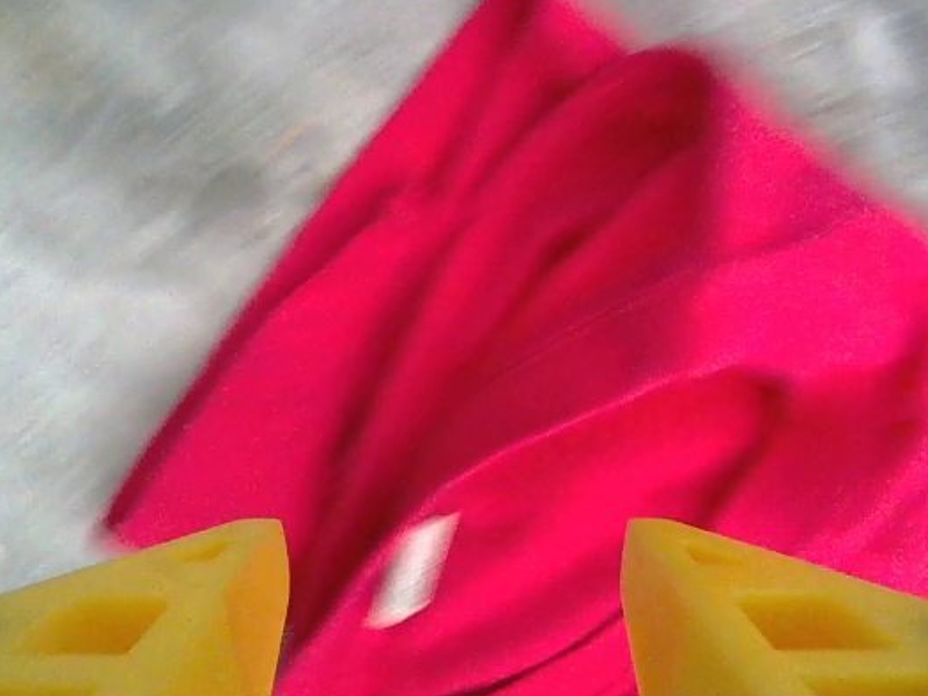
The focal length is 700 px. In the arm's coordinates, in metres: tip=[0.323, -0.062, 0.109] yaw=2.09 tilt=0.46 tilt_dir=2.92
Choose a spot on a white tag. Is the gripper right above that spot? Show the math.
White tag: at (413, 571)
Where the gripper would land: (344, 396)
Error right in the image ≈ 0.013 m
Error up in the image ≈ -0.042 m
Image right, in the arm's axes = (cos(yaw), sin(yaw)) = (cos(2.09), sin(2.09)) = (-0.496, 0.868)
Image up, in the arm's axes = (-sin(yaw), cos(yaw)) = (-0.868, -0.496)
Move = error right · image right + error up · image up = 0.013 · (-0.496, 0.868) + (-0.042) · (-0.868, -0.496) = (0.030, 0.032) m
New position = tip + move = (0.323, -0.062) + (0.030, 0.032) = (0.353, -0.030) m
Length of the move = √(0.030² + 0.032²) = 0.044 m
Lined up (within 0.02 m)? 0.044 ≥ 0.02, so no
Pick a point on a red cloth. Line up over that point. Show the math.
Red cloth: at (587, 300)
Where the gripper would land: (344, 396)
Error right in the image ≈ 0.058 m
Error up in the image ≈ 0.025 m
Image right, in the arm's axes = (cos(yaw), sin(yaw)) = (cos(2.09), sin(2.09)) = (-0.496, 0.868)
Image up, in the arm's axes = (-sin(yaw), cos(yaw)) = (-0.868, -0.496)
Move = error right · image right + error up · image up = 0.058 · (-0.496, 0.868) + 0.025 · (-0.868, -0.496) = (-0.050, 0.038) m
New position = tip + move = (0.323, -0.062) + (-0.050, 0.038) = (0.273, -0.024) m
Length of the move = √((-0.050)² + 0.038²) = 0.063 m
Lined up before the move (within 0.02 m)? 0.063 ≥ 0.02, so no
